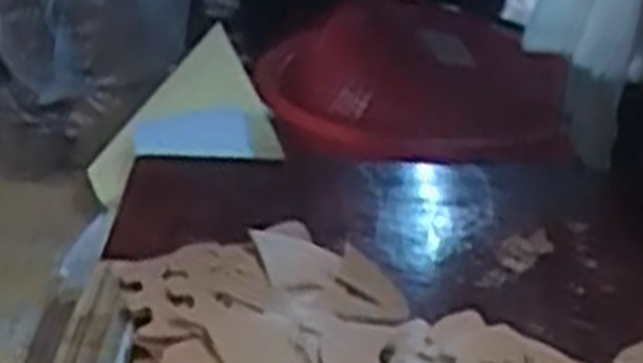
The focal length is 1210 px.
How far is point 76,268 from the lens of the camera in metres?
1.19

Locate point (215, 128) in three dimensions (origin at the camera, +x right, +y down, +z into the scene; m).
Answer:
(-0.104, -0.052, 1.183)

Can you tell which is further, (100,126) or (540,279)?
(100,126)

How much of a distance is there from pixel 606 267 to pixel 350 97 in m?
0.54

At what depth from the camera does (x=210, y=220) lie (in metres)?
0.85

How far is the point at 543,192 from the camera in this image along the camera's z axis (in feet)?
2.88

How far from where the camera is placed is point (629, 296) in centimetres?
74.4

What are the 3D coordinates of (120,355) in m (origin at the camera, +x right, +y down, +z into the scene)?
(-0.109, 0.094, 0.653)

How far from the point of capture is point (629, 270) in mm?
753

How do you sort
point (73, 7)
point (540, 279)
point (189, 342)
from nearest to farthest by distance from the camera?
point (189, 342), point (540, 279), point (73, 7)

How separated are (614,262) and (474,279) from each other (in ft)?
0.29

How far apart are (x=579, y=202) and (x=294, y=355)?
12.51 inches

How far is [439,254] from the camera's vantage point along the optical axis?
811 mm

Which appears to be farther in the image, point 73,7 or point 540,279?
point 73,7

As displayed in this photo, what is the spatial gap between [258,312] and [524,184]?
32.4cm

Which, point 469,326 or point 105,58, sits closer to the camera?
point 469,326

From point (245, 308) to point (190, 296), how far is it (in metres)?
0.03

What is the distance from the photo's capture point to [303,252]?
706mm

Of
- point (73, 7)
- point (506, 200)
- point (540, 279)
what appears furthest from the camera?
point (73, 7)

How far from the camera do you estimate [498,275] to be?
2.567 feet

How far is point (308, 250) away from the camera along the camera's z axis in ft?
2.32

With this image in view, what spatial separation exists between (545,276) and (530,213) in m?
0.10

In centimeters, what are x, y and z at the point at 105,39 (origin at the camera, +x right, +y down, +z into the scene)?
(-23.6, -15.5, 131.5)
